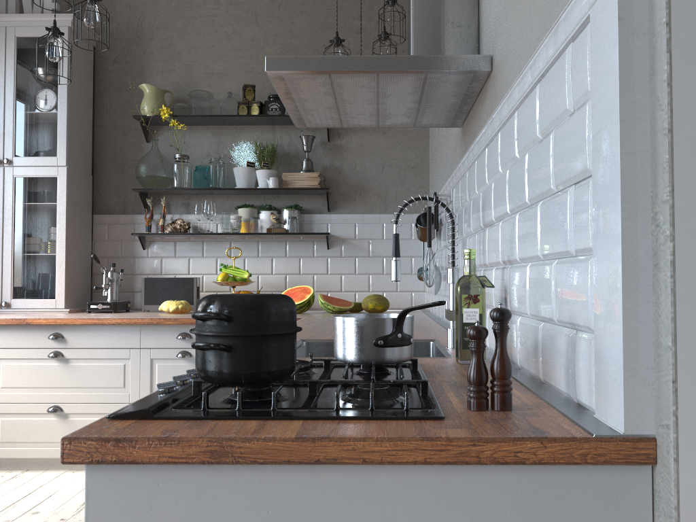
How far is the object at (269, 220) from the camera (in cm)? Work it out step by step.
Edge pixels: (265, 204), (265, 233)
True size ≈ 19.8 cm
Size in pixels = 233 - 204 = 29 px
Focal length ≈ 600 px
Depth = focal length * true size / size in pixels = 600 * 19.8 / 29 = 409.7 cm
